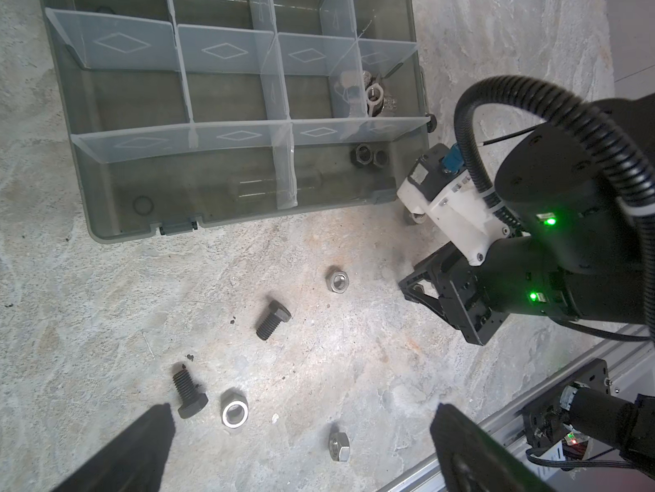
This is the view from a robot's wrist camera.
Work out the vector from the gripper's fingertips to the silver nut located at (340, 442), giving x, y, z in m along the camera axes x right, y down, z forward.
(0.038, 0.126, 0.192)
What move, in m along the camera axes (x right, y down, z forward), would bring the gripper's fingertips exactly to the black screw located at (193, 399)?
(-0.094, 0.063, 0.147)
